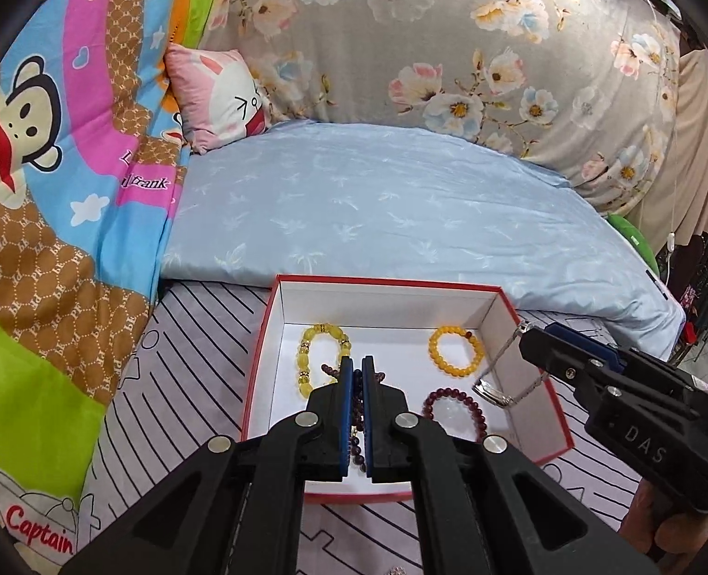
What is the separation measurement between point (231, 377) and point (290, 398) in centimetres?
5.9

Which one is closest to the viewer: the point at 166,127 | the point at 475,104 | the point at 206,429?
the point at 206,429

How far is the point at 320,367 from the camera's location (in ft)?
0.836

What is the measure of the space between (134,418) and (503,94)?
1.224m

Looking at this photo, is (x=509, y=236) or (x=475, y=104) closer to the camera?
(x=509, y=236)

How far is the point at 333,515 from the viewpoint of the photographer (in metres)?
0.155

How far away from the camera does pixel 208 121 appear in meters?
0.583

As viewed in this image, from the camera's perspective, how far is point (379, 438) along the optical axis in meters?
0.070

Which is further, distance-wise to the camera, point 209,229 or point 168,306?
point 209,229

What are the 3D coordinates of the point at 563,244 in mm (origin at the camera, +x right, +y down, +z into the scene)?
(437, -91, 471)

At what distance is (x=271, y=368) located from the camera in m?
0.228

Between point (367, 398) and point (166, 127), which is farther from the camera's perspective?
point (166, 127)

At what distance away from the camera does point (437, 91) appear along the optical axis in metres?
0.782

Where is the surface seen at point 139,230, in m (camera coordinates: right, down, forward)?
(-0.283, -0.076, 0.292)

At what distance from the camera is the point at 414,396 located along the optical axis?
0.789 ft

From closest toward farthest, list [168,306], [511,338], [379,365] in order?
1. [511,338]
2. [379,365]
3. [168,306]

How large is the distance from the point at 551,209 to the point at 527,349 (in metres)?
0.733

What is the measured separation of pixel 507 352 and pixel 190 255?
0.368 meters

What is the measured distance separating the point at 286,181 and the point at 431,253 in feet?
0.958

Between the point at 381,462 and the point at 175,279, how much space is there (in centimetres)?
35.5

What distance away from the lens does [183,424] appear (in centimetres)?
18.8

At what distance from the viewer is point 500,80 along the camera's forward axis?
698 millimetres

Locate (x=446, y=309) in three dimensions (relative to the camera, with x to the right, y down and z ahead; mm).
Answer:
(97, 23, 287)
